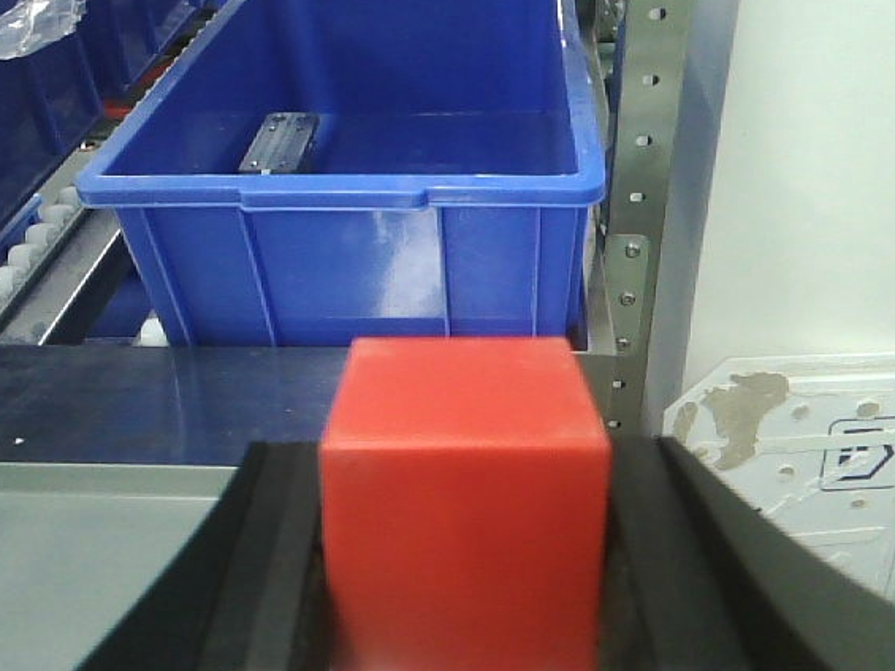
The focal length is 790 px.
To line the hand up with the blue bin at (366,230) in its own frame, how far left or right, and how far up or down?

Left 5.6 cm; down 8.2 cm.

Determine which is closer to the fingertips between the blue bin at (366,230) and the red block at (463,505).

The red block.

